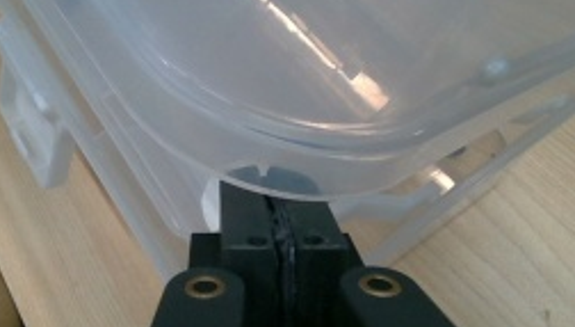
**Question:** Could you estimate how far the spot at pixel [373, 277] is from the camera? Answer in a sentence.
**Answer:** The spot at pixel [373, 277] appears at a camera distance of 7.4 cm.

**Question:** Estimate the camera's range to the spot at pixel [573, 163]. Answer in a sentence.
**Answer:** The image puts the spot at pixel [573, 163] at a depth of 27.7 cm.

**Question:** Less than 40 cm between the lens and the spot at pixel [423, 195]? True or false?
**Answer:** True.

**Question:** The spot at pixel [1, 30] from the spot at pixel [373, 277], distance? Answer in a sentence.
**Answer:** The direct distance between the spot at pixel [1, 30] and the spot at pixel [373, 277] works out to 21.7 cm.

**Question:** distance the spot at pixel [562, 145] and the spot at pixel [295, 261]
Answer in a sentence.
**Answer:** From the spot at pixel [562, 145] to the spot at pixel [295, 261] it is 24.7 cm.

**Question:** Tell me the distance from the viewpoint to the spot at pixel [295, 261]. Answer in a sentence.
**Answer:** The depth of the spot at pixel [295, 261] is 8.0 cm.

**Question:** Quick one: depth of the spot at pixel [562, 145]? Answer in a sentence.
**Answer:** The spot at pixel [562, 145] lies at roughly 28.1 cm from the camera.

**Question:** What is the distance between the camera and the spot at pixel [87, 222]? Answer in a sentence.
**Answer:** Seen from the camera, the spot at pixel [87, 222] lies at a depth of 28.0 cm.

